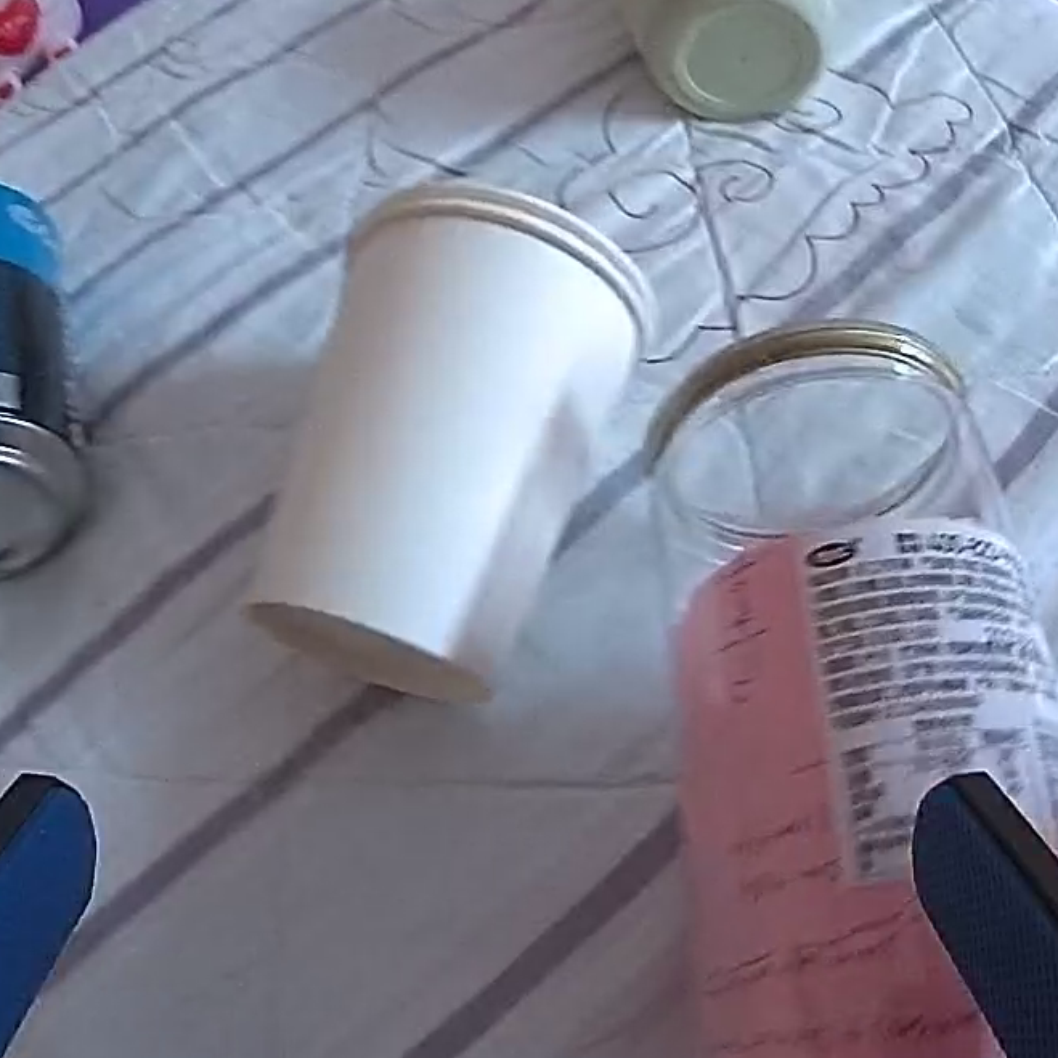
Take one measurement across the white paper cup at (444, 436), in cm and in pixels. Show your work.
Real size ≈ 5.8 cm
Opposite edges: (313, 381), (579, 493)
Apparent size = √((579 - 313)² + (493 - 381)²) = 289 px
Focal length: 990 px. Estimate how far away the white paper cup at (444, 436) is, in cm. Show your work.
Depth = focal length × real size / apparent size = 990 × 5.8 / 289 = 19.9 cm
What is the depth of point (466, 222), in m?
0.194
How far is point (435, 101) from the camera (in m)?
0.331
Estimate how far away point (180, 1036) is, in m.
0.175
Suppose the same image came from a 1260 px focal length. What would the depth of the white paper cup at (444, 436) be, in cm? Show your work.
Depth = focal length × real size / apparent size = 1260 × 5.8 / 289 = 25.3 cm
